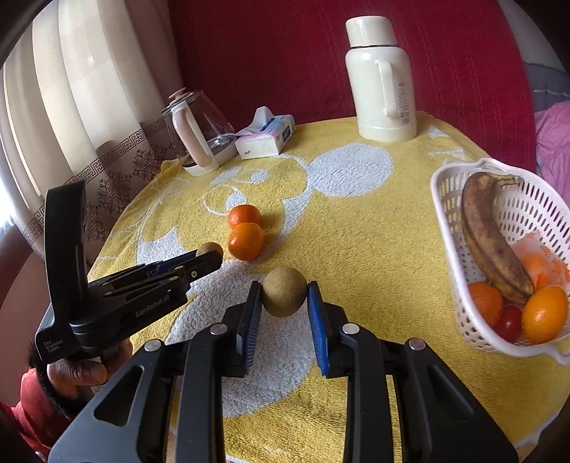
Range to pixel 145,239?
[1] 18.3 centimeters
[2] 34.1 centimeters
2
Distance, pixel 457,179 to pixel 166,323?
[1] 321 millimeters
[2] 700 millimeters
1
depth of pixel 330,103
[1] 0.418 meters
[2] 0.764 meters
2
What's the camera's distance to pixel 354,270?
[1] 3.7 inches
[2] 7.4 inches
2
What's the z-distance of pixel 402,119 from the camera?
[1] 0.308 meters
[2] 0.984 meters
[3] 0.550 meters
1
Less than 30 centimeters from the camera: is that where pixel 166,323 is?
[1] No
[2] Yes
2
